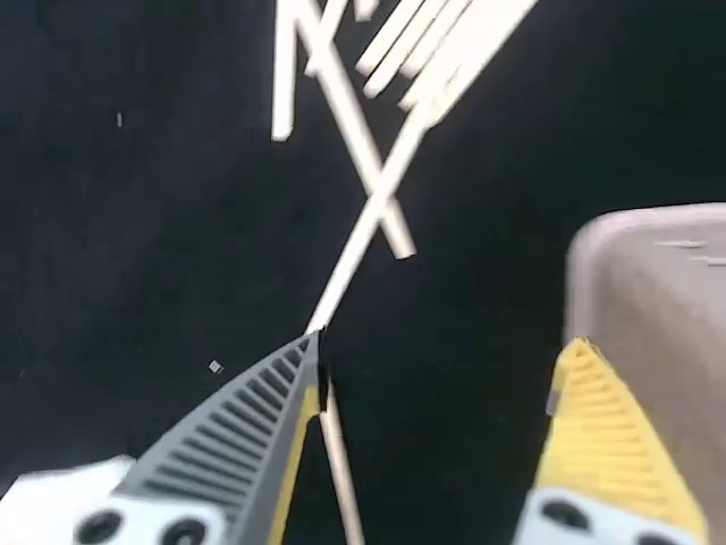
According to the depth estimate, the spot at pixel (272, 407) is 103 mm from the camera.
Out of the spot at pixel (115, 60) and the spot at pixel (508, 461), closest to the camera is the spot at pixel (115, 60).
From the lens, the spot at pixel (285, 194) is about 185 mm away.
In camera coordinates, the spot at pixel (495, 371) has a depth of 219 mm.
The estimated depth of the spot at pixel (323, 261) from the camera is 196 mm.
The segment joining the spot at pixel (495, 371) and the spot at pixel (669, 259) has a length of 80 mm.
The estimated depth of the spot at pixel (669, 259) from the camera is 174 mm.
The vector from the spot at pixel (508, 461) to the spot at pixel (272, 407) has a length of 174 mm.
